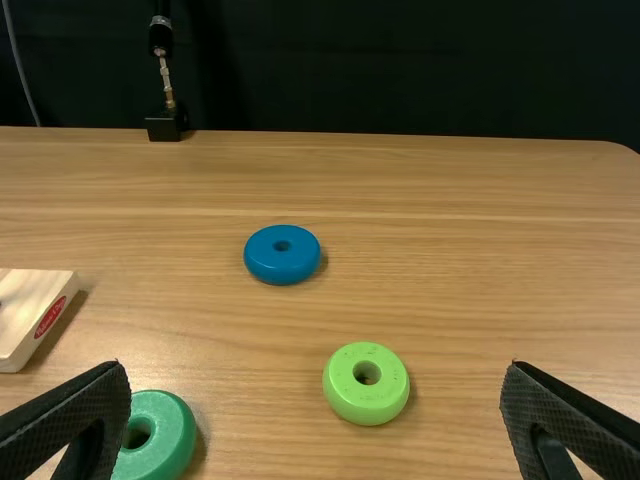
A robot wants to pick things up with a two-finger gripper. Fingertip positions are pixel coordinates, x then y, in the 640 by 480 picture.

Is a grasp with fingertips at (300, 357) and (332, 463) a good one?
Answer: No

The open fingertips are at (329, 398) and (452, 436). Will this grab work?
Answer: No

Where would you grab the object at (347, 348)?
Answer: [[307, 377], [423, 404]]

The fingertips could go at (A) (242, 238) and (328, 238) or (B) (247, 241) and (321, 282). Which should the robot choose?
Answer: B

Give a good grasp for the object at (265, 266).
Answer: [[233, 261], [330, 257]]

